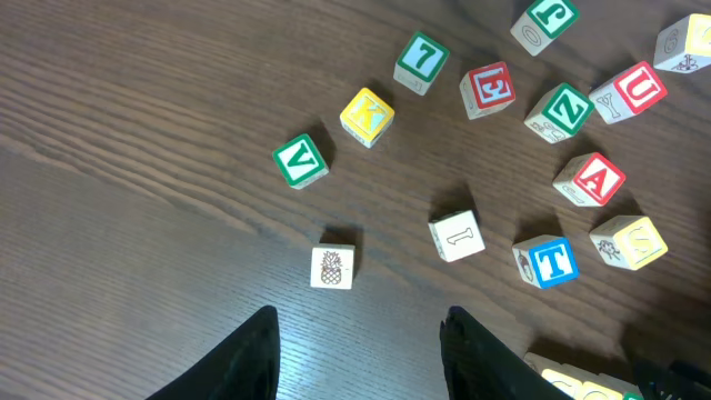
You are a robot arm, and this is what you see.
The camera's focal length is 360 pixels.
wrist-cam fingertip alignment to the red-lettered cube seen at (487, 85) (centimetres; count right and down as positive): [9.6, -3.2]
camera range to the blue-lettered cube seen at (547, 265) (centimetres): 26.0
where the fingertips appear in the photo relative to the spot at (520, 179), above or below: below
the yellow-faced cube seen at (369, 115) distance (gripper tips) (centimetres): 19.6
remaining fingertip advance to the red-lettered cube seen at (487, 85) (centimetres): 20.5
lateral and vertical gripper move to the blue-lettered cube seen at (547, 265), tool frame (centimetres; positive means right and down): [13.8, 8.4]
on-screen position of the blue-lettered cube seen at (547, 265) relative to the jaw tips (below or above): above
